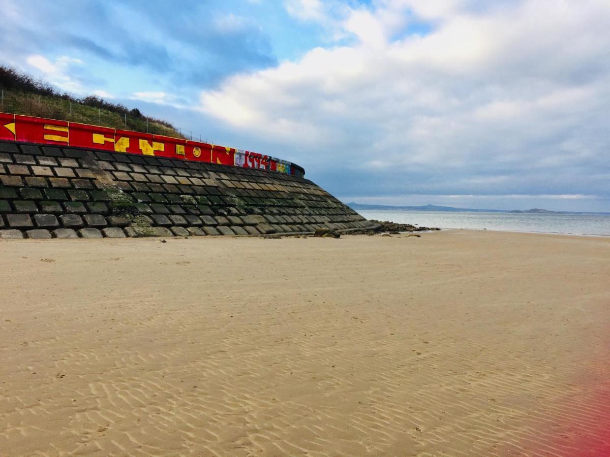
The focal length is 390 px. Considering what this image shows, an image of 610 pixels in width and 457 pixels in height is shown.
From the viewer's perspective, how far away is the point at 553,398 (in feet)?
11.2

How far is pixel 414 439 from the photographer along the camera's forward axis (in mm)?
2654

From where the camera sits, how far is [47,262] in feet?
25.8

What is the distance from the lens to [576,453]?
2.64m

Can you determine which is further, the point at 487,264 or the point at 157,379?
the point at 487,264

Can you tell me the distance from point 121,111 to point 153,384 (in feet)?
119

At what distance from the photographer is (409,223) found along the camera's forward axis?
179 ft

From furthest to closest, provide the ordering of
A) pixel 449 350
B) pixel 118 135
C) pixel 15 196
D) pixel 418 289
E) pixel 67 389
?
pixel 118 135
pixel 15 196
pixel 418 289
pixel 449 350
pixel 67 389

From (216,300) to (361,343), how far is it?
7.84 ft

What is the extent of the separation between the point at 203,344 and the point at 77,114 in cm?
3159

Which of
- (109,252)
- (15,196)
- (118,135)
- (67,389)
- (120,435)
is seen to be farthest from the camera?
(118,135)

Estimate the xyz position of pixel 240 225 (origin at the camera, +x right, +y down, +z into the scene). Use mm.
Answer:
(-2897, -148, 17609)

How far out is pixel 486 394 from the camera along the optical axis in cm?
340

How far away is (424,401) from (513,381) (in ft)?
3.74

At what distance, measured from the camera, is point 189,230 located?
15.5m

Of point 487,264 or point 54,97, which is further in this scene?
point 54,97

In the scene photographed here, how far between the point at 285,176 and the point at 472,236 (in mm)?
13090

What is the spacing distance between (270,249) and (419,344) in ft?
26.3

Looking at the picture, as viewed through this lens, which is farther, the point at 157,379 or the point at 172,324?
the point at 172,324

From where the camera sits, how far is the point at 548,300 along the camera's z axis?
23.3ft

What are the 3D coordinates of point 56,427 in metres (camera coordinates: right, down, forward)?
(-1.57, 1.26, 2.48)

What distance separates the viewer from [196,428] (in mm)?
2598

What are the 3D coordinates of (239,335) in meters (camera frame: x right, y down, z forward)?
(-0.74, 1.20, 4.40)
